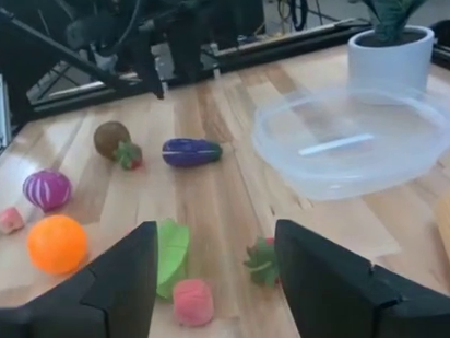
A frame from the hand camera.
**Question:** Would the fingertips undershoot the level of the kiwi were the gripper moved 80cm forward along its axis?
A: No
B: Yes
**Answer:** A

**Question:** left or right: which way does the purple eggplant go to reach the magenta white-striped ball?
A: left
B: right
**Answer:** A

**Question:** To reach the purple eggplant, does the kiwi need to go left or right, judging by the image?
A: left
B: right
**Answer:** B

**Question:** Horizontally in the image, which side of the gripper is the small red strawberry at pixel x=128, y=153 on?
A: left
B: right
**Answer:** A

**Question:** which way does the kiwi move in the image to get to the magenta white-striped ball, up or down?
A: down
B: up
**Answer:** A

